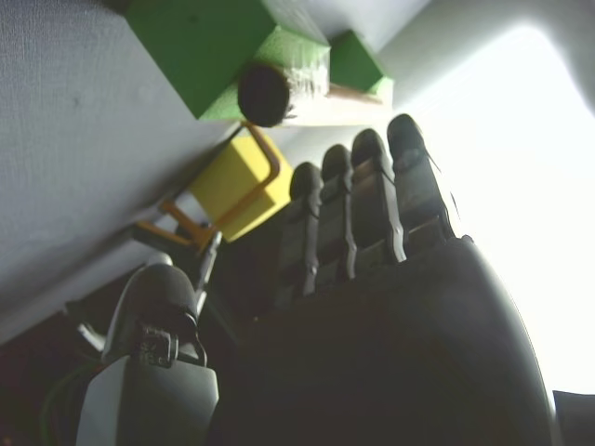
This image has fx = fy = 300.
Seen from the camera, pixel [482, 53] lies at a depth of 47 cm.
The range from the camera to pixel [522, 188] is 57 cm.
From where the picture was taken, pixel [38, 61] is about 14 cm away.
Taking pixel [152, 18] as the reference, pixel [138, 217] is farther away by 29 cm.
